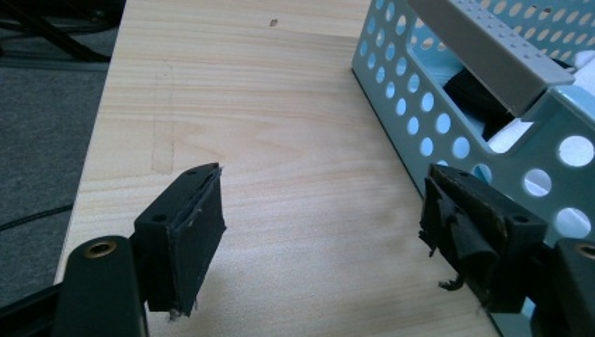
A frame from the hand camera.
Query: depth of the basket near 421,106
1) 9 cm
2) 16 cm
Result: 2) 16 cm
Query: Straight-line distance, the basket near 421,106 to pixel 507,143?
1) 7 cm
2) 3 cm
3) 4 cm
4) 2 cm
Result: 1) 7 cm
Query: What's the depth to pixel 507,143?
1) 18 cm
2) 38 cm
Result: 1) 18 cm
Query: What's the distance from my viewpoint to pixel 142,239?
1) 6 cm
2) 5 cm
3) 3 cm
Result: 1) 6 cm
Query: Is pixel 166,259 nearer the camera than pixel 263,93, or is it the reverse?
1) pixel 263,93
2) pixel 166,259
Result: 2) pixel 166,259
